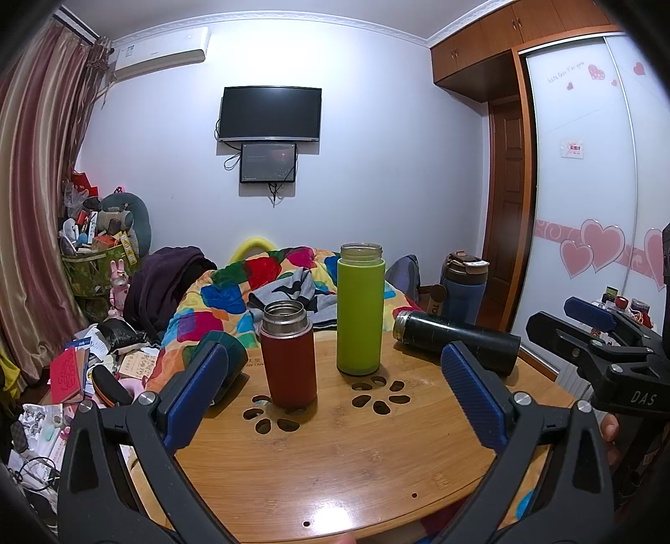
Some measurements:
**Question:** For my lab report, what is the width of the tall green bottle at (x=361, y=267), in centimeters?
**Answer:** Approx. 6.0 cm

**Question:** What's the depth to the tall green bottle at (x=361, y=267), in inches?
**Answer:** Approx. 12.0 in

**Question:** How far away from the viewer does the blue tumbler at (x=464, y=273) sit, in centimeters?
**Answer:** Approx. 36.9 cm

